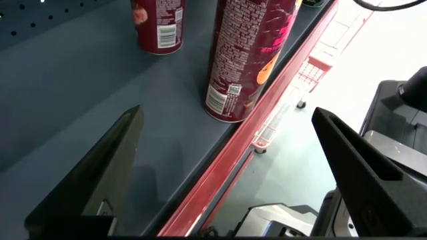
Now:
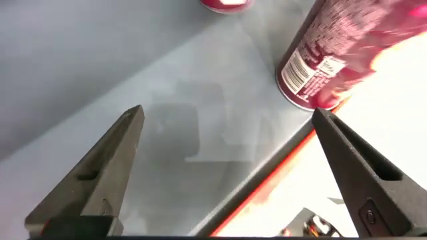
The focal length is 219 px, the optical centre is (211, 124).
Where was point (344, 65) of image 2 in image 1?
[241, 86]
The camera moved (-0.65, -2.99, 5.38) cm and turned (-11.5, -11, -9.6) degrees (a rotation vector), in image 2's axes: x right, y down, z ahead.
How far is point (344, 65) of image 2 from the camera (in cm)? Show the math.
Match in image 1: (241, 86)
Lens distortion: small
With the camera's turn undone = (241, 86) rotated by (11.5, 11, 9.6) degrees = (299, 45)
Disparity in x = 299 - 344 = -45 px
Pixels from centre = 299 - 211 = 88 px
Depth = (focal length · move right - pixels from centre · move ahead) / disparity = (219 · (-0.65) - 88 · 5.38) / (-45) = (-142.35 - 473.44) / (-45) = -615.79 / (-45) = 13.7 cm
